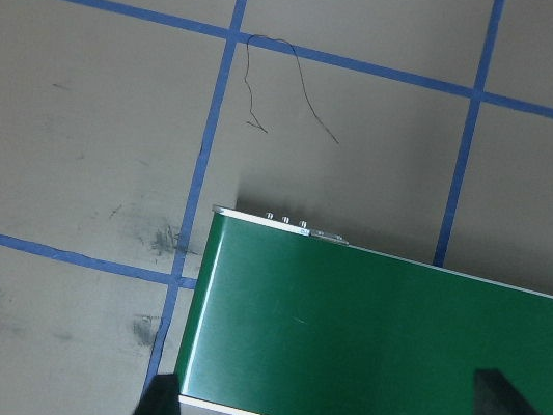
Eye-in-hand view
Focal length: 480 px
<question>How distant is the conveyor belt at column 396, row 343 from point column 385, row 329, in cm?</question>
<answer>Somewhere around 1.5 centimetres.</answer>
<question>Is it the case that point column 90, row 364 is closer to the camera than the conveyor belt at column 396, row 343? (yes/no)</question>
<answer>No</answer>
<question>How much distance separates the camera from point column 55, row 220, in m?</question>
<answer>Roughly 0.464 metres from the viewpoint.</answer>
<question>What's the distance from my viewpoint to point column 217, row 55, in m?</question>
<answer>0.462 metres or so.</answer>
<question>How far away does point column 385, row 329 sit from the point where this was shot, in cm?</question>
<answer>The depth is 39.2 centimetres.</answer>
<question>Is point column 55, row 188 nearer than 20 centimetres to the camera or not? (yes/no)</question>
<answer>No</answer>
